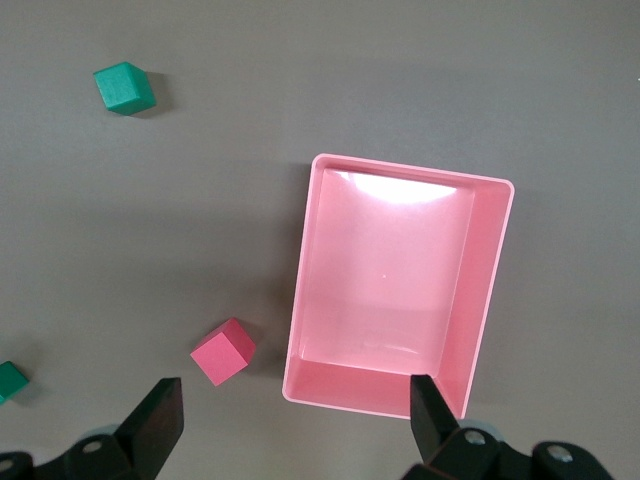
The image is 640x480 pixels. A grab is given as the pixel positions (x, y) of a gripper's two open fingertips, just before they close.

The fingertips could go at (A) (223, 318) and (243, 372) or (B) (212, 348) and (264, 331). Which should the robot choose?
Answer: A

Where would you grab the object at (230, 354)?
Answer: [[197, 337], [253, 361]]

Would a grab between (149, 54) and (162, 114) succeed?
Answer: No

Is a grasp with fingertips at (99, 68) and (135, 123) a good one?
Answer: Yes

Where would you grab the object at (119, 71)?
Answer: [[115, 60], [143, 120]]

